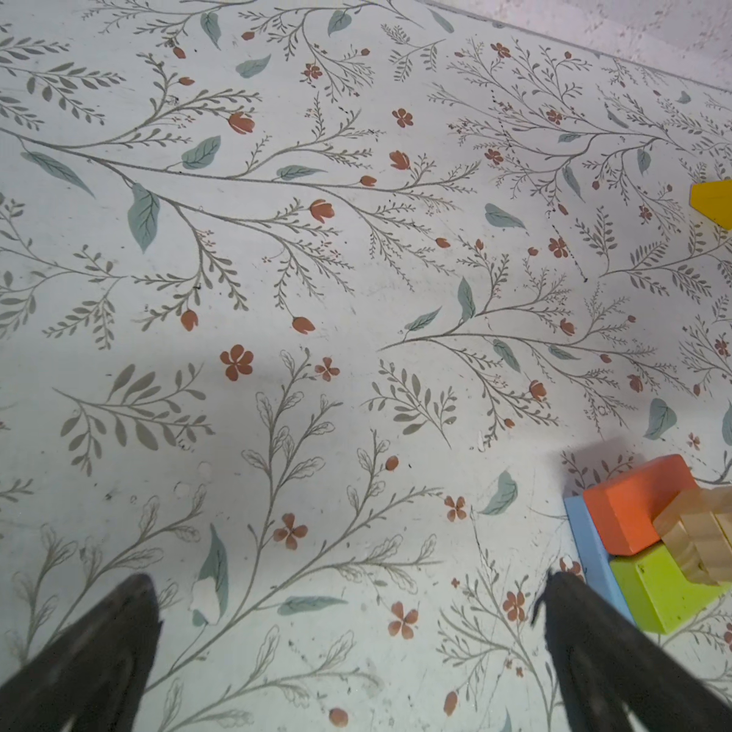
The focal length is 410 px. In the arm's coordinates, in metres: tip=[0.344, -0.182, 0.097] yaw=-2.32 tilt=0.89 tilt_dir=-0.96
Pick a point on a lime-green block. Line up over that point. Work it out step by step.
Lime-green block: pixel (665, 601)
Spot straight below the gripper: (296, 576)
Error right in the picture ≈ 0.167 m
Error up in the picture ≈ -0.012 m
Picture right, in the arm's axes = (cos(yaw), sin(yaw)) = (cos(-2.32), sin(-2.32)) = (-0.681, -0.732)
Picture up, in the arm's axes = (-sin(yaw), cos(yaw)) = (0.732, -0.681)
Move = error right · picture right + error up · picture up = 0.167 · (-0.681, -0.732) + (-0.012) · (0.732, -0.681) = (-0.123, -0.114) m
New position = tip + move = (0.344, -0.182) + (-0.123, -0.114) = (0.221, -0.296) m
Distance to move = √((-0.123)² + (-0.114)²) = 0.168 m
Lined up before moving (within 0.02 m)? 0.168 ≥ 0.02, so no
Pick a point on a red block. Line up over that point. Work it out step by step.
Red block: pixel (624, 504)
Spot straight below the gripper: (296, 576)
Error right in the picture ≈ 0.155 m
Error up in the picture ≈ 0.028 m
Picture right, in the arm's axes = (cos(yaw), sin(yaw)) = (cos(-2.32), sin(-2.32)) = (-0.681, -0.732)
Picture up, in the arm's axes = (-sin(yaw), cos(yaw)) = (0.732, -0.681)
Move = error right · picture right + error up · picture up = 0.155 · (-0.681, -0.732) + 0.028 · (0.732, -0.681) = (-0.085, -0.133) m
New position = tip + move = (0.344, -0.182) + (-0.085, -0.133) = (0.259, -0.315) m
Distance to move = √((-0.085)² + (-0.133)²) = 0.158 m
Lined up before moving (within 0.02 m)? 0.158 ≥ 0.02, so no
